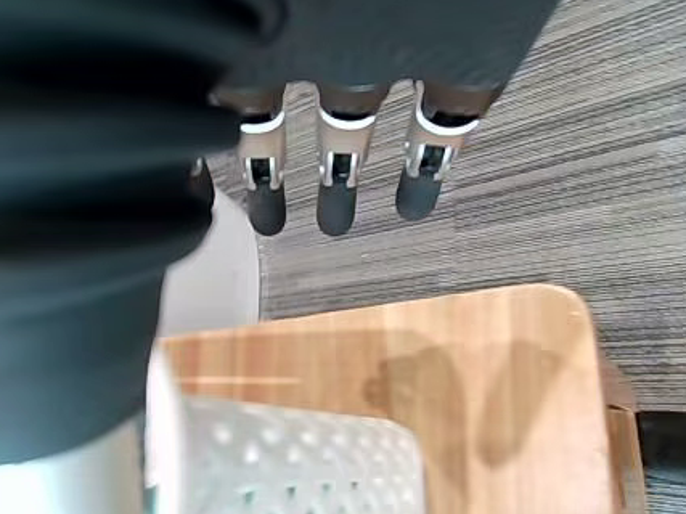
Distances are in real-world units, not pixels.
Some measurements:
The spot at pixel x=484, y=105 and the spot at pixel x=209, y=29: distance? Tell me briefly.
Close to 8.3 cm.

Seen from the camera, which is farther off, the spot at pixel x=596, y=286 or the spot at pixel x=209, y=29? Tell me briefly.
Probably the spot at pixel x=596, y=286.

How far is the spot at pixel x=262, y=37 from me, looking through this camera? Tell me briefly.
Its depth is about 6.6 cm.

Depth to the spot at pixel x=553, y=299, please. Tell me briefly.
It's 21.4 cm away.

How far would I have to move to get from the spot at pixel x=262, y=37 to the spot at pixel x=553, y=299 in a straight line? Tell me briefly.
It's about 18.3 cm.

